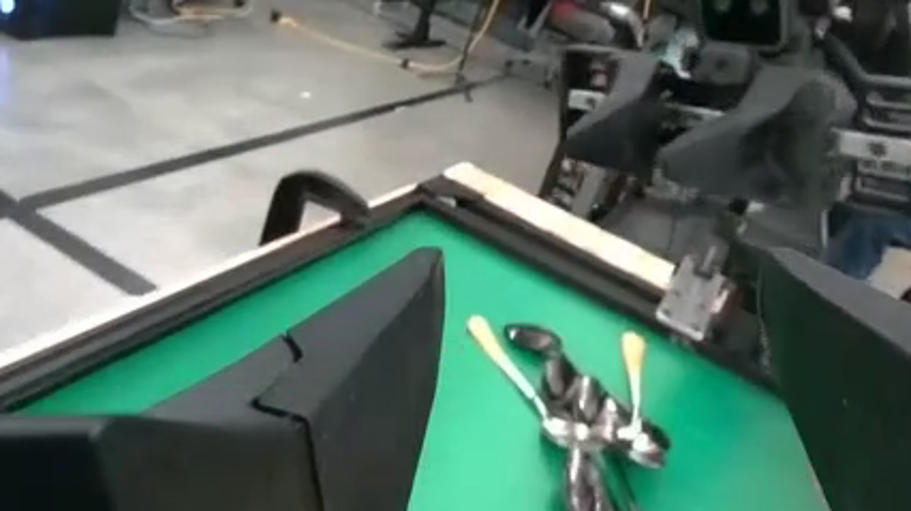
Q: Is the spoon seen at <567, 432> less than 0.6 m from where the fingers end? Write 1 for yes and 0 for no.
A: 1
